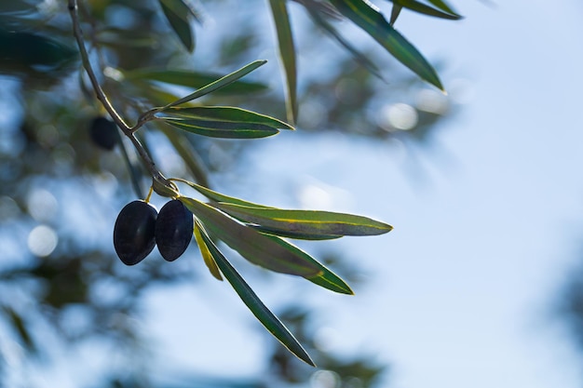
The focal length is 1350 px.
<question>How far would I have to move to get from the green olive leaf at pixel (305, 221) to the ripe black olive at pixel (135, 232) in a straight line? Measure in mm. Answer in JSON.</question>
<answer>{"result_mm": 55}</answer>
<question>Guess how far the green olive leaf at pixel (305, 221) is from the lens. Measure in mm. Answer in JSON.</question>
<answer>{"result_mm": 437}</answer>
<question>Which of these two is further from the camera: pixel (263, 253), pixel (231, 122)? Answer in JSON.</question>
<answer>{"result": "pixel (231, 122)"}</answer>
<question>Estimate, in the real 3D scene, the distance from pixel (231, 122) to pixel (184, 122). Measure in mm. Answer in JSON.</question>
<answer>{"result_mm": 18}</answer>
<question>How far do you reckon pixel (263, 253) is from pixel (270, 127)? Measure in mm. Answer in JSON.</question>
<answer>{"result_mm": 68}</answer>
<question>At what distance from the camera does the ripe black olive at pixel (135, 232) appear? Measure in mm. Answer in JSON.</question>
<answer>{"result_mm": 438}</answer>
